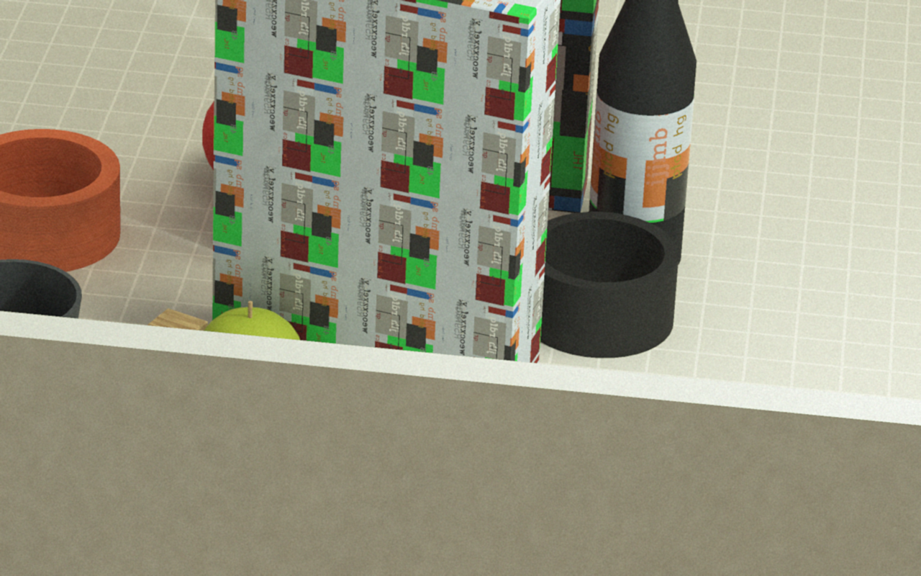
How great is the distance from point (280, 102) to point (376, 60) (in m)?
0.070

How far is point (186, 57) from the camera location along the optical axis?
8.796ft

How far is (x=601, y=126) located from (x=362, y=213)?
0.213 m

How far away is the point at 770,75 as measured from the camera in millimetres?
2693

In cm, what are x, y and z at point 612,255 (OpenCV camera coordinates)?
(9.4, -2.0, 243.0)

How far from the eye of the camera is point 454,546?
179.9cm

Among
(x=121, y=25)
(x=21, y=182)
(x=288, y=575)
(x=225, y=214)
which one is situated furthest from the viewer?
(x=121, y=25)

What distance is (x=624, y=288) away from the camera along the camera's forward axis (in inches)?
92.45

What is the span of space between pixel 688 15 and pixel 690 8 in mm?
11

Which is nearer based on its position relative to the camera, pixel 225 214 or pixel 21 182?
pixel 225 214

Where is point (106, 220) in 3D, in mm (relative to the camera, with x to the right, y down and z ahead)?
(-219, -42, 2437)

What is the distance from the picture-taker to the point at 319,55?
2226mm

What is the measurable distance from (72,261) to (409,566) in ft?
2.213

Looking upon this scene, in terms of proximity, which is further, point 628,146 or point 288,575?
point 628,146

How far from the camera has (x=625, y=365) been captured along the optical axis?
7.759 ft

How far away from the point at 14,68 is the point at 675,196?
0.497 metres

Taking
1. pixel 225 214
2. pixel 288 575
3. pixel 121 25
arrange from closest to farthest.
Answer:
pixel 288 575 < pixel 225 214 < pixel 121 25

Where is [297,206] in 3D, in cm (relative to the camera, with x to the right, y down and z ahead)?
(-9.4, -4.7, 228.1)

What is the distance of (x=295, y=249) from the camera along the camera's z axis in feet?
7.532

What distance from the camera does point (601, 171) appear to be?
2429mm

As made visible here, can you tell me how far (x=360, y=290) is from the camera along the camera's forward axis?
7.526 feet

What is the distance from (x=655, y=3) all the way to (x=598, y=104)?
0.080 metres
